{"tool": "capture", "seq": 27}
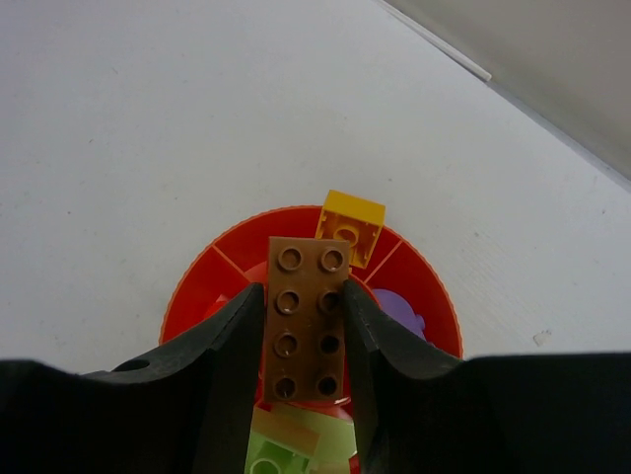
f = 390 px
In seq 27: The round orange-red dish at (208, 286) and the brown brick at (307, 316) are 9.4 cm apart.
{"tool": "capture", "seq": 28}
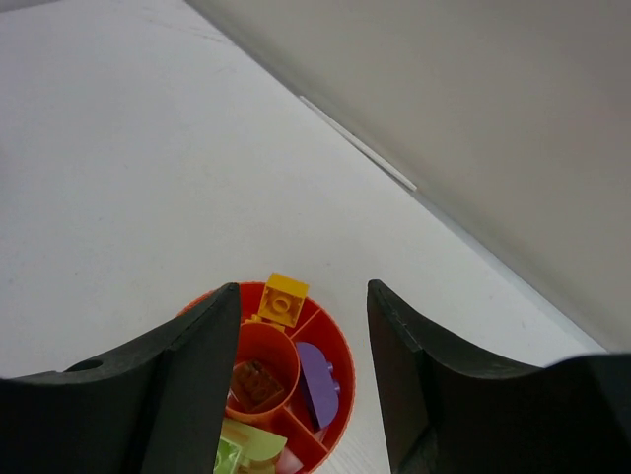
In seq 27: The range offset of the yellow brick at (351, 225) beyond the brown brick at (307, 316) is 6.2 cm.
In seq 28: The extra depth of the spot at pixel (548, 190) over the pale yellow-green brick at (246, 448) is 17.0 cm.
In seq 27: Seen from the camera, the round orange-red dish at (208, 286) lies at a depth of 21.5 cm.
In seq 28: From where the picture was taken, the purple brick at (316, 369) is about 29.0 cm away.
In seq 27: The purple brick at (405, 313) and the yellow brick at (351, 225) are 5.3 cm apart.
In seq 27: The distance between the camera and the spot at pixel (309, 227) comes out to 22.3 cm.
